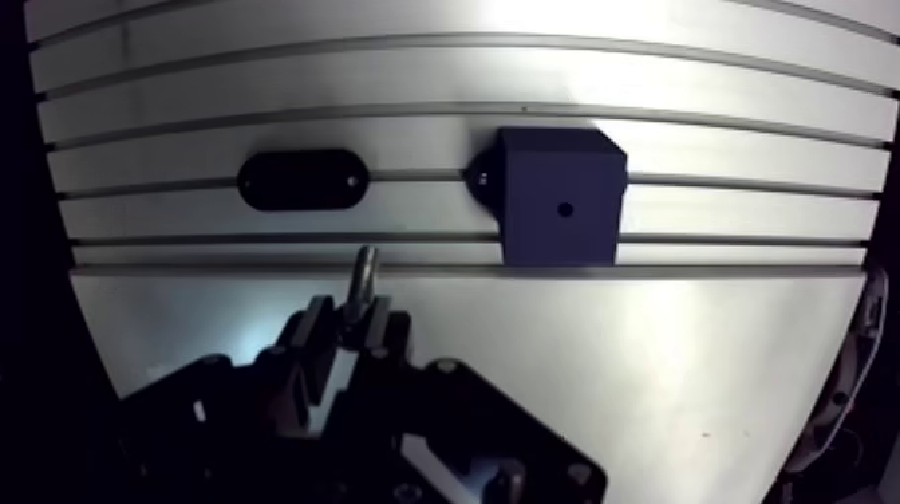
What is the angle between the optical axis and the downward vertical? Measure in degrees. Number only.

24

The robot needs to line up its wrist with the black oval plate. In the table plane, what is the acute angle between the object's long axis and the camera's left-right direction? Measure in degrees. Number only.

2

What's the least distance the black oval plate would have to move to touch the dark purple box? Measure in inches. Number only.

4

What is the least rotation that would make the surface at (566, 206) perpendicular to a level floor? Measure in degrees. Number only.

89

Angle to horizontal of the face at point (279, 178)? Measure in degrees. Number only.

28

